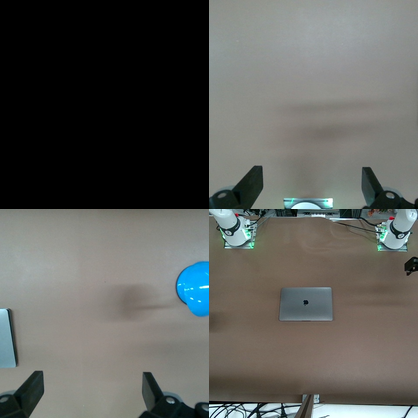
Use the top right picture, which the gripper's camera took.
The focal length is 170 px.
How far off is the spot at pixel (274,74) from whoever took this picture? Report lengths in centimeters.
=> 55.8 cm from the camera.
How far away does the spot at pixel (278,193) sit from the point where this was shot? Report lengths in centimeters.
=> That's 66.9 cm.
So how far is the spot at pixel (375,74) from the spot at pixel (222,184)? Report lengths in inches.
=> Just about 28.1 in.
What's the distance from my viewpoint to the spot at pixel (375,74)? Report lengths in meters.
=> The camera is 0.521 m from the spot at pixel (375,74).
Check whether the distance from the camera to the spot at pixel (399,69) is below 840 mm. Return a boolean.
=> true
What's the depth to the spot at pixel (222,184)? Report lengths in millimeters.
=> Roughly 688 mm from the viewpoint.
